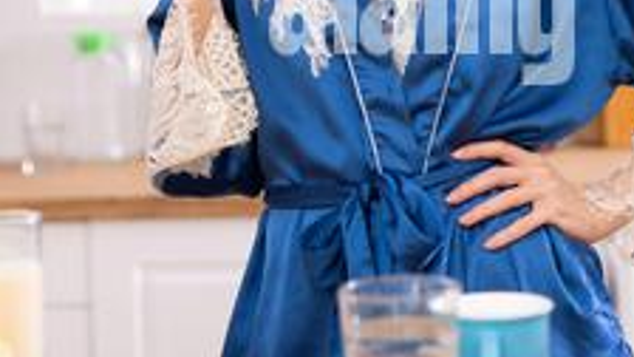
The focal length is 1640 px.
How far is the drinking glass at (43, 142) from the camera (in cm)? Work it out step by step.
Opposite edges: (34, 101), (33, 174)
True size ≈ 14.8 cm
Size in the image = √((34 - 33)² + (174 - 101)²) = 73 px
Distance from the camera = focal length × true size / size in the image = 1640 × 14.8 / 73 = 332.5 cm
